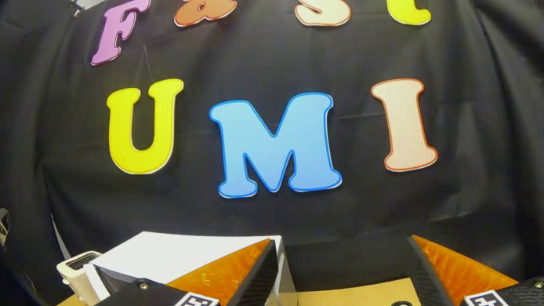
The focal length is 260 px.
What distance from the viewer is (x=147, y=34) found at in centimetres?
72.5

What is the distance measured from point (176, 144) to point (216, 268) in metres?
0.667

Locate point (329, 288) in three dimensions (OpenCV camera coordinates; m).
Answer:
(0.142, 0.466, 0.646)

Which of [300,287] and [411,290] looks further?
[300,287]

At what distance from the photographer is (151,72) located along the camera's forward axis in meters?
0.721

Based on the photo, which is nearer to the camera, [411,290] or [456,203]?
[411,290]

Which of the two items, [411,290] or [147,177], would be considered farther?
[147,177]

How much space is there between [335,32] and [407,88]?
30.7 cm

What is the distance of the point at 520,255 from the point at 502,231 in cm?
13.5

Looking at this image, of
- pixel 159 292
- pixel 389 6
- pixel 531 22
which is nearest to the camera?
pixel 159 292

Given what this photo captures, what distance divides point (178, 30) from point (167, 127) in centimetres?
36.8

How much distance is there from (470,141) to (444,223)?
0.310 meters

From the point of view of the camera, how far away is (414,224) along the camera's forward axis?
63.4 centimetres

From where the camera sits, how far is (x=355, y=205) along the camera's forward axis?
2.237 feet

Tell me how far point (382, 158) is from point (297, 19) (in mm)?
571

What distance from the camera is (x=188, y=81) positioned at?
717 mm

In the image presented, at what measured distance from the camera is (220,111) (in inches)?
28.27

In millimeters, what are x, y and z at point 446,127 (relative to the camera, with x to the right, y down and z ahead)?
(531, -85, 635)

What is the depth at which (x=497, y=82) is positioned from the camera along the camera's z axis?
1.783 feet

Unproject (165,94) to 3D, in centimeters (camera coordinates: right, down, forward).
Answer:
(-33.8, -18.9, 70.6)

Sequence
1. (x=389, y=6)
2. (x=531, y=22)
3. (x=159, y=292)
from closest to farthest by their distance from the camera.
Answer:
(x=159, y=292), (x=531, y=22), (x=389, y=6)

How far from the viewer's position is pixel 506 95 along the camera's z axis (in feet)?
1.694

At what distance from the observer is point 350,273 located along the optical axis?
0.645m
